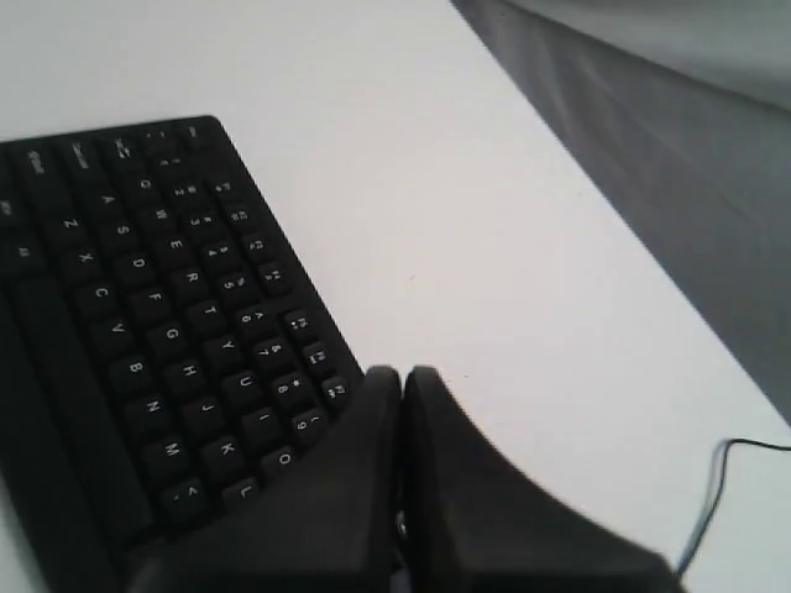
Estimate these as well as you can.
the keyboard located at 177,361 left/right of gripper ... left
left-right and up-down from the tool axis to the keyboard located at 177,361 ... left 9.2 cm / down 5.3 cm
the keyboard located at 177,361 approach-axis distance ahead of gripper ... 13.0 cm
